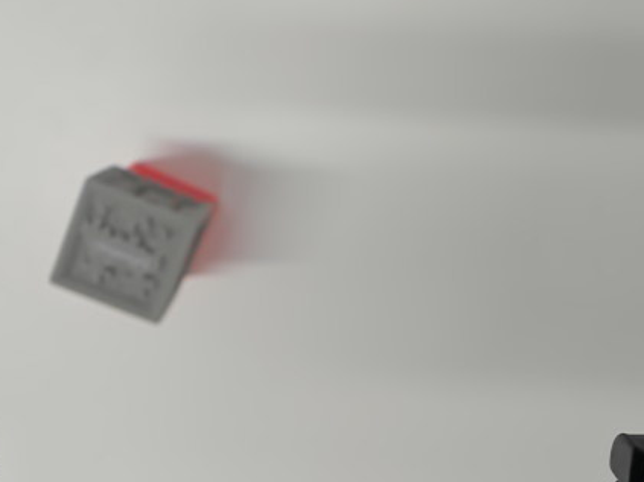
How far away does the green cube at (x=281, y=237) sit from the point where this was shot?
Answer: I can't answer that: there isn't a green cube in the photo.
grey speckled cube visible? Write 1 for yes and 0 for no.
Answer: 1
How much is the distance from the plain white tabletop at (x=504, y=336) to pixel (x=602, y=60)?
Answer: 17.2 centimetres
